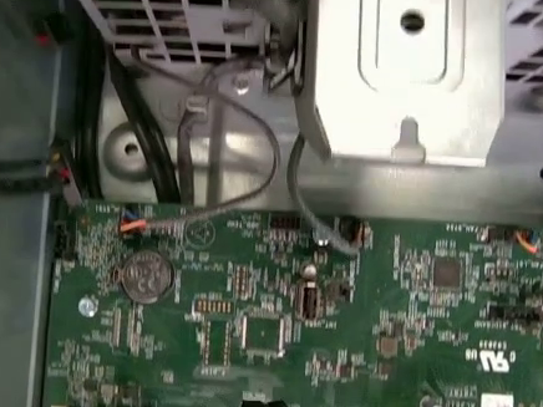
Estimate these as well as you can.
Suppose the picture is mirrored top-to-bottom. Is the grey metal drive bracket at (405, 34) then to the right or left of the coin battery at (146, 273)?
right

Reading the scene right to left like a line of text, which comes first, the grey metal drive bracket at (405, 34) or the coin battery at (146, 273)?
the grey metal drive bracket

